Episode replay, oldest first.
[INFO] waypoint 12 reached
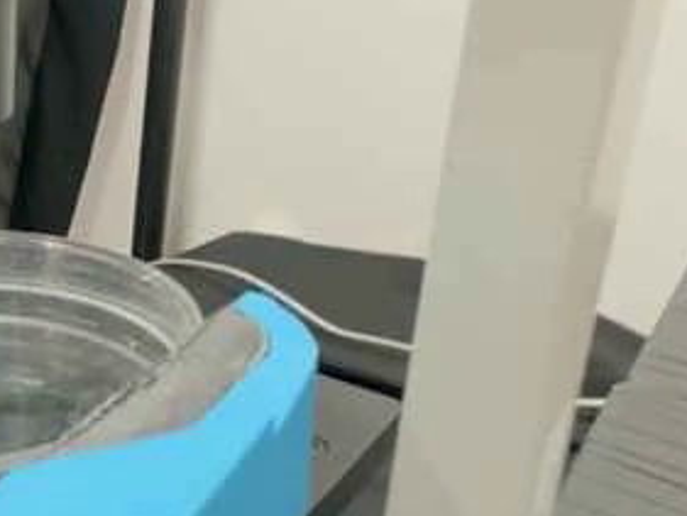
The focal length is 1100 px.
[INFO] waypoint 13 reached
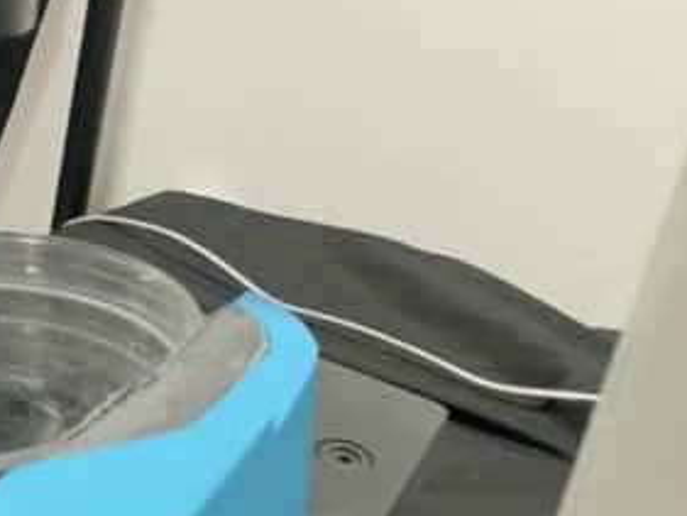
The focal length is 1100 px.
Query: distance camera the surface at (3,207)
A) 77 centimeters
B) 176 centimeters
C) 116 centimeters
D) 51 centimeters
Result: C
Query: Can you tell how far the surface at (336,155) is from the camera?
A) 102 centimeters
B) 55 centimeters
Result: A
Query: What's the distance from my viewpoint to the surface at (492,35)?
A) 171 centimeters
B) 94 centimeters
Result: B
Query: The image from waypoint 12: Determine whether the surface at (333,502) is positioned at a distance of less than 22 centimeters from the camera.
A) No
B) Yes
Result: A
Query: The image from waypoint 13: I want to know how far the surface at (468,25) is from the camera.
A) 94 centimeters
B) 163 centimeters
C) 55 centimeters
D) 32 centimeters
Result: A
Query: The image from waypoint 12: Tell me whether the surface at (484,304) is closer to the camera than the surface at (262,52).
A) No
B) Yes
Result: B
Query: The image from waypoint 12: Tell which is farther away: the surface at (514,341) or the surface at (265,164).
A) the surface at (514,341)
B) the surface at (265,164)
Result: B
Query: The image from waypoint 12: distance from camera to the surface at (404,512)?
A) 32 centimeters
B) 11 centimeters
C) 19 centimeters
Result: C
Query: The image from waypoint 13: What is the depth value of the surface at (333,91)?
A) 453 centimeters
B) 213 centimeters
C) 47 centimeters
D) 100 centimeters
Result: D
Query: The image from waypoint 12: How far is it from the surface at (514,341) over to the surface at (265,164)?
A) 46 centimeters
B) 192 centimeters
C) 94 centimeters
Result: C
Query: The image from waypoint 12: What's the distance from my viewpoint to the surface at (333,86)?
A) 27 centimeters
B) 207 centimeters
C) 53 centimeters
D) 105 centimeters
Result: D
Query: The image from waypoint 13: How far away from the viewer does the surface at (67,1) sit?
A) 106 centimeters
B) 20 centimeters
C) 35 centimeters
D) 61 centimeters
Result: A
